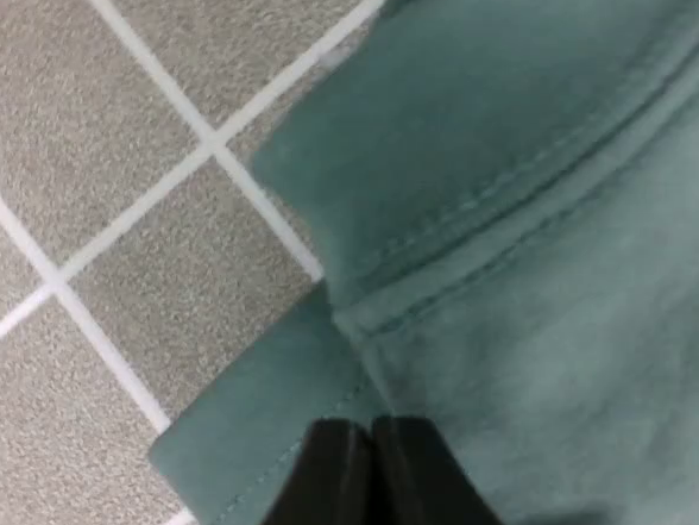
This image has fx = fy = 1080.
What depth does the camera see point (459, 241) at? Give it in cm. Just the number. Answer: 13.2
What depth does the camera see point (428, 160) at? Give it in cm. Just the number. Answer: 13.3
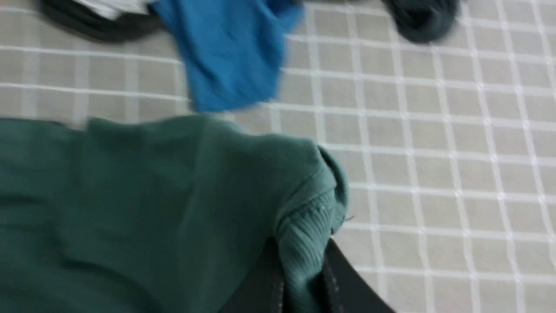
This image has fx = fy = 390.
What depth does the camera see point (399, 136) at? Give it in cm. Just the number. Answer: 39.3
What depth does the camera see point (414, 301) at? Give it in cm. Just the number. Answer: 35.4
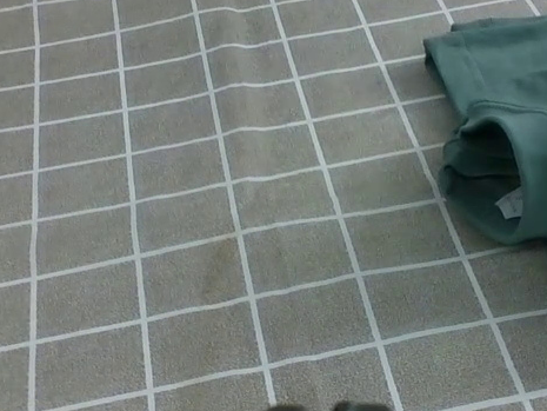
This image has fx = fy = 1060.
What depth does the camera see point (119, 126) at? Give it in cm. Just the number. Answer: 56.7
What depth does the camera see point (249, 365) at? Give it in cm. Just the number. Answer: 43.5
